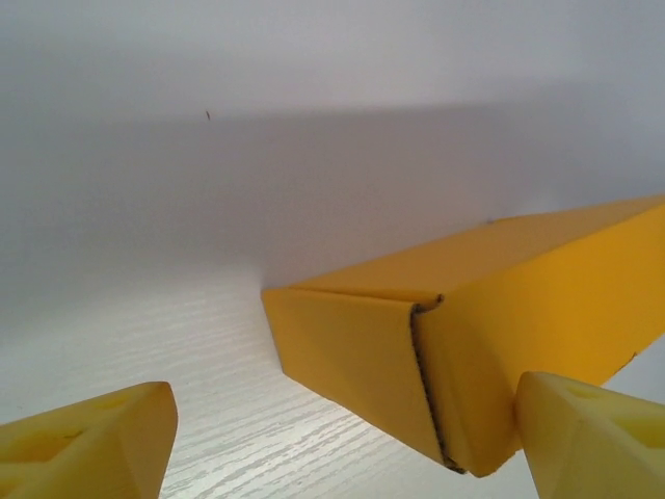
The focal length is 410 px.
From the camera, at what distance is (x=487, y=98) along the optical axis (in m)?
0.251

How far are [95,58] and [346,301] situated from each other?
0.423ft

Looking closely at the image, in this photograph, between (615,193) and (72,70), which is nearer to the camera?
(72,70)

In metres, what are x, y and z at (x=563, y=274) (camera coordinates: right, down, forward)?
(0.068, 0.007, 0.118)

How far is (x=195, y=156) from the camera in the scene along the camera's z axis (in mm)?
165

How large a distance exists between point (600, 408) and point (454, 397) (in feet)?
0.093

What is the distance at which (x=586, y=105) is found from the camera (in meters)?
0.305

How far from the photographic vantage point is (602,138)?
1.027 ft

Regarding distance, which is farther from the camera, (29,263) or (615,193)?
(615,193)

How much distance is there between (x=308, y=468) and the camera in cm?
18.3

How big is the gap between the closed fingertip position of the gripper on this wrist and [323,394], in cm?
5.4

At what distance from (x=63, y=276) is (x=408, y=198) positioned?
15.9cm

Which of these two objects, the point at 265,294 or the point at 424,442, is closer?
the point at 424,442

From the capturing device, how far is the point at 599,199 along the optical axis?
0.307m

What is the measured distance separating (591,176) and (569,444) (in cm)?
29.4

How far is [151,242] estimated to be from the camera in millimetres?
155

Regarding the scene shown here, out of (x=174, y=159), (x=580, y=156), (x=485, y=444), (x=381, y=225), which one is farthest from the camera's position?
(x=580, y=156)

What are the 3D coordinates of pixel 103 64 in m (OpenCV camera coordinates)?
(-0.084, -0.068, 0.150)

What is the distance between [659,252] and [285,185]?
153 millimetres

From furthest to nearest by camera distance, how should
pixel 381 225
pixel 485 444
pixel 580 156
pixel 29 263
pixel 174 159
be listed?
pixel 580 156
pixel 381 225
pixel 174 159
pixel 29 263
pixel 485 444

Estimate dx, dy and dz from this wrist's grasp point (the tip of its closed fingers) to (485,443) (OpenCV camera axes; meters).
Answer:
(0.034, 0.010, 0.000)

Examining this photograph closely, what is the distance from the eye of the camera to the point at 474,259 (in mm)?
128

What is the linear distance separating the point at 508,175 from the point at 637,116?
0.183 meters

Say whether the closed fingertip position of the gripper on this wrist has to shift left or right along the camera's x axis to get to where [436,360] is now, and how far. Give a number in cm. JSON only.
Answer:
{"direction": "right", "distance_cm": 2.2}

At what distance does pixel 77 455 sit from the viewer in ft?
0.206

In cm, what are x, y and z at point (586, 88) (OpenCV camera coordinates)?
(19.5, -12.2, 30.5)

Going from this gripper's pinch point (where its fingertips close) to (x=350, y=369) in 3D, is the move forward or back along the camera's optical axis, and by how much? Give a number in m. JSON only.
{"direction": "forward", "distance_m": 0.030}
